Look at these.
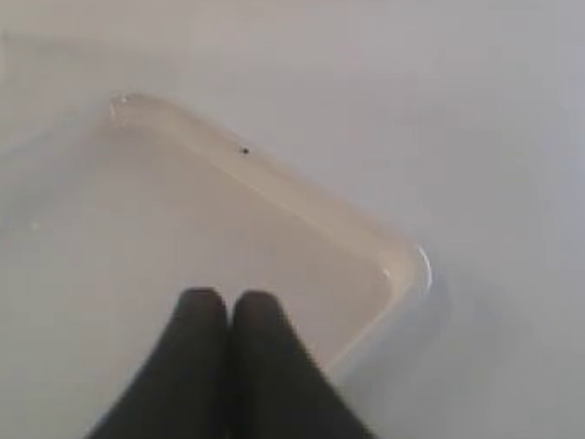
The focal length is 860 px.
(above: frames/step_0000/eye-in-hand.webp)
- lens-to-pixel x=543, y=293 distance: 32.9cm
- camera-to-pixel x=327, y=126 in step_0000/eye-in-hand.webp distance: 39.7cm
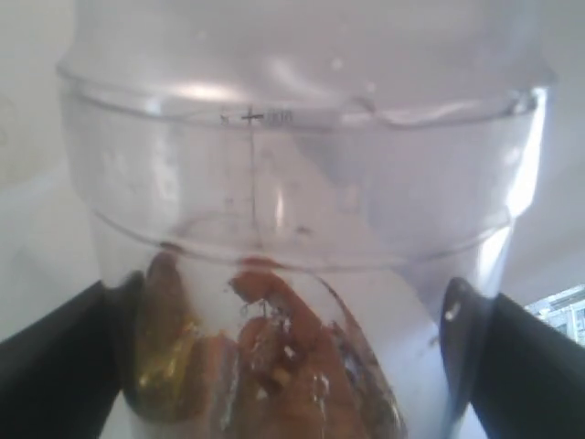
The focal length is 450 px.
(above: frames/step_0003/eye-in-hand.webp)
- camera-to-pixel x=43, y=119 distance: 32.9cm
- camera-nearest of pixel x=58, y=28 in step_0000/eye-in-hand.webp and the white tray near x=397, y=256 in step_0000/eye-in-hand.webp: The white tray near x=397, y=256 in step_0000/eye-in-hand.webp
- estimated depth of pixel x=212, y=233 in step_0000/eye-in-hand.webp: 33.2cm
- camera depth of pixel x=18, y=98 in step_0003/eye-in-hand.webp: 32.9cm
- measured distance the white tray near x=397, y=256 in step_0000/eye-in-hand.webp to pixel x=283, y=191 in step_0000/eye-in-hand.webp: 5.4cm
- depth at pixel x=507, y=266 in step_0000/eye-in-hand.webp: 33.8cm
